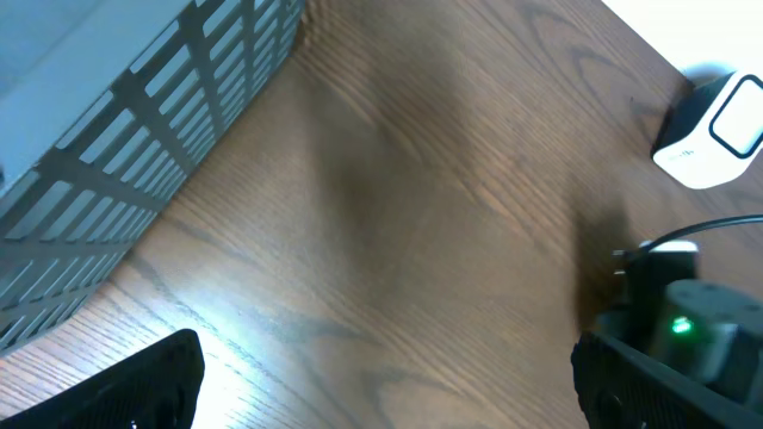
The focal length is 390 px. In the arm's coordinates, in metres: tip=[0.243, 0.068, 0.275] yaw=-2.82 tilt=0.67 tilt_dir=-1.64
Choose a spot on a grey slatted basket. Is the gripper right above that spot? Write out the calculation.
Grey slatted basket: pixel (84, 201)
Spot straight below the gripper: (295, 294)
Gap right in the picture ≈ -0.113 m
Gap up in the picture ≈ 0.052 m
Picture right, in the arm's axes = (cos(yaw), sin(yaw)) = (cos(-2.82), sin(-2.82)) = (-0.949, -0.316)
Picture up, in the arm's axes = (-sin(yaw), cos(yaw)) = (0.316, -0.949)
Move = gap right · picture right + gap up · picture up = -0.113 · (-0.949, -0.316) + 0.052 · (0.316, -0.949) = (0.124, -0.014) m
Target = tip + move = (0.243, 0.068) + (0.124, -0.014) = (0.367, 0.054) m
Distance to move = √(0.124² + (-0.014)²) = 0.125 m
Lined up (within 0.02 m)? 0.125 ≥ 0.02, so no
